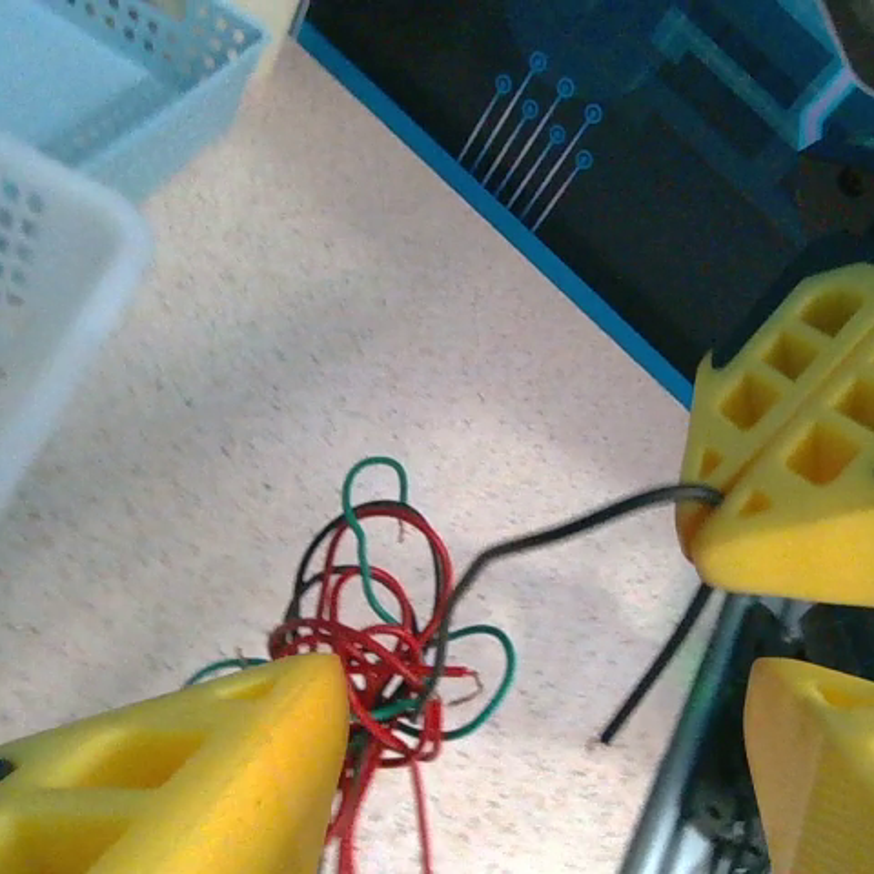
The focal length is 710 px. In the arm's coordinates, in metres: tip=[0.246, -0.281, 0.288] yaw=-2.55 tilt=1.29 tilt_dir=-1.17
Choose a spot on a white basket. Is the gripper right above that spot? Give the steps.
White basket: pixel (51, 250)
Going straight down, the gripper lands: below the picture
Error right in the picture ≈ -0.150 m
Error up in the picture ≈ 0.250 m
Picture right, in the arm's axes = (cos(yaw), sin(yaw)) = (cos(-2.55), sin(-2.55)) = (-0.830, -0.558)
Picture up, in the arm's axes = (-sin(yaw), cos(yaw)) = (0.558, -0.830)
Move = error right * picture right + error up * picture up = -0.150 * (-0.830, -0.558) + 0.250 * (0.558, -0.830) = (0.264, -0.124) m
New position = tip + move = (0.246, -0.281) + (0.264, -0.124) = (0.510, -0.405) m
Distance to move = sqrt(0.264^2 + (-0.124)^2) = 0.292 m
Lined up (within 0.02 m)? 0.292 >= 0.02, so no
